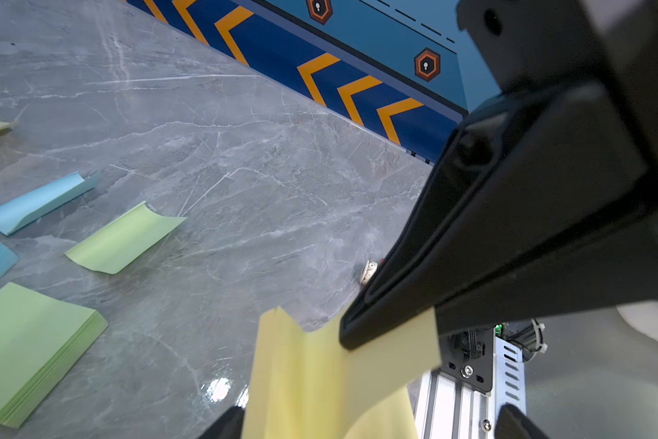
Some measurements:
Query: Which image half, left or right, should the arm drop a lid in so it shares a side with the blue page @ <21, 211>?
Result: Left.
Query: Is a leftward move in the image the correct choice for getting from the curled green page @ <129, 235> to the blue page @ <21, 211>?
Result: Yes.
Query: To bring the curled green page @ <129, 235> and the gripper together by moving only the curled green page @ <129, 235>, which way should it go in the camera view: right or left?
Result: Right.
